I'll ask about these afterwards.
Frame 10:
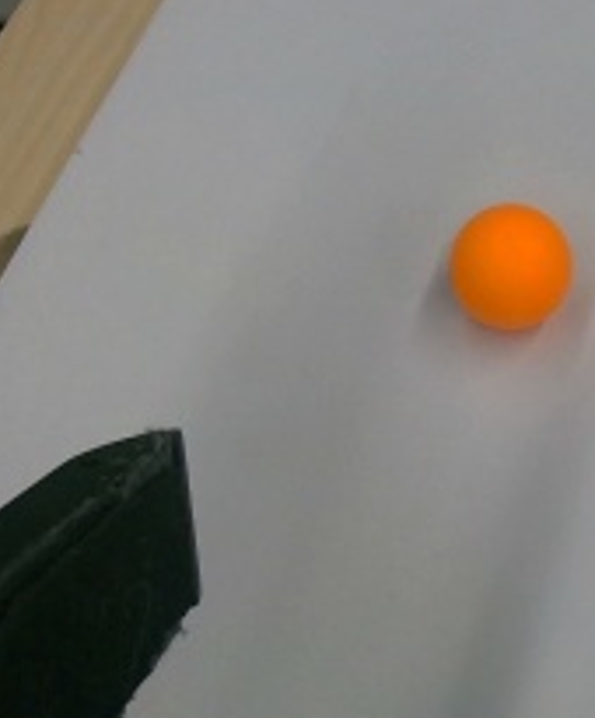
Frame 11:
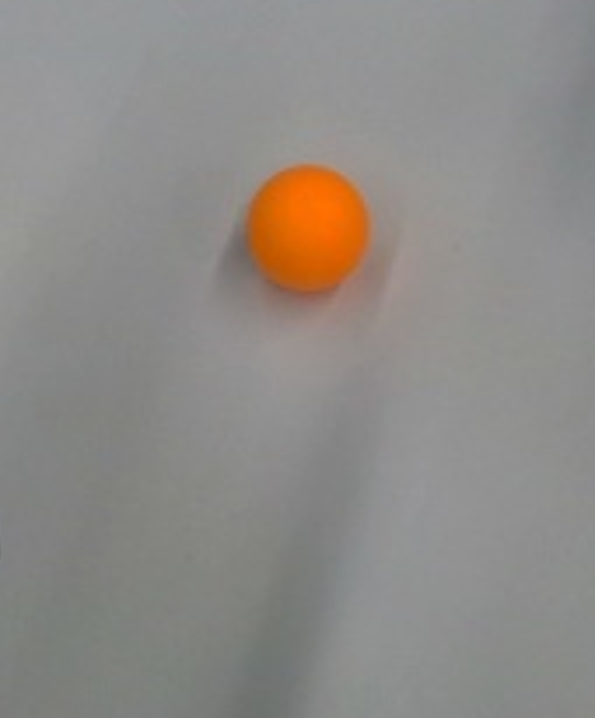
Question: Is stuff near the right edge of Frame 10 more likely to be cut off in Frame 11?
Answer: no

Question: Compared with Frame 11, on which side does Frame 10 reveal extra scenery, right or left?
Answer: left

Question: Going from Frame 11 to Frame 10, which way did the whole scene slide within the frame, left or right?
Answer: right

